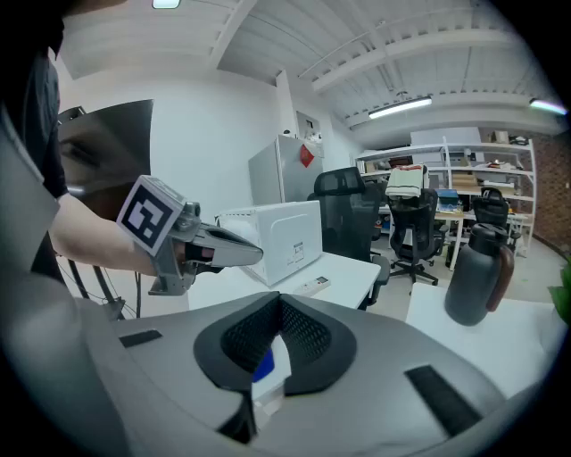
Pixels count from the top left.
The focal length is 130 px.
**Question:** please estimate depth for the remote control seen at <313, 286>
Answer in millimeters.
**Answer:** 383 mm

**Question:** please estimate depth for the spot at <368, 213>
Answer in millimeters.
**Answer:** 736 mm

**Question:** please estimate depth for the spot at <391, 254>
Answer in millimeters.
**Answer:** 1785 mm

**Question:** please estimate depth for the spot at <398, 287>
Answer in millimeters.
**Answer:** 1086 mm

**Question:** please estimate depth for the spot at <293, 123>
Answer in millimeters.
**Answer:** 1348 mm

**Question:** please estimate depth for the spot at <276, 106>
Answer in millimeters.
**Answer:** 1417 mm

